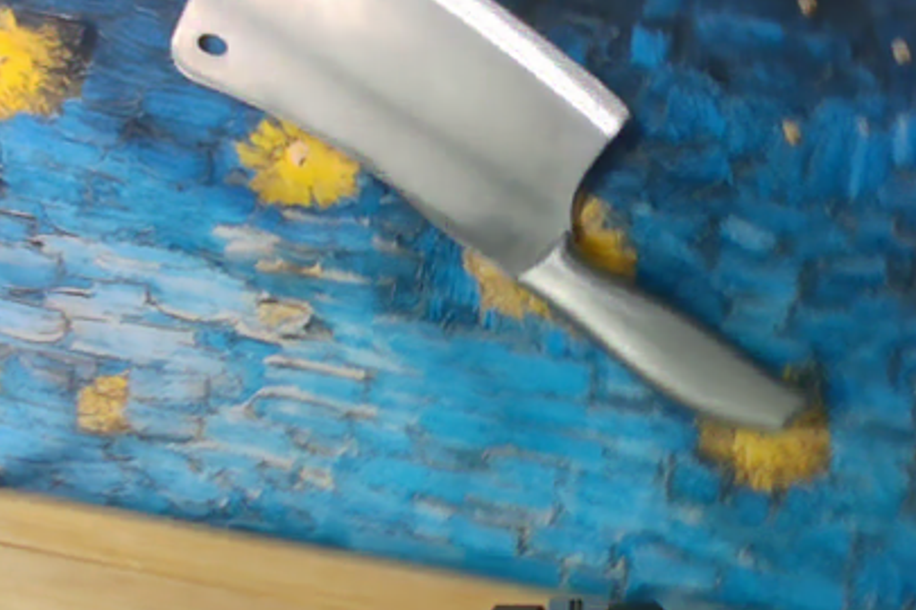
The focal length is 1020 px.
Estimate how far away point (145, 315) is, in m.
0.400
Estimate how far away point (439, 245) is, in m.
0.399
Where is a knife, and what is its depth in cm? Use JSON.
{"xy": [335, 30], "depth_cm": 39.3}
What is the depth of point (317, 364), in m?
0.400
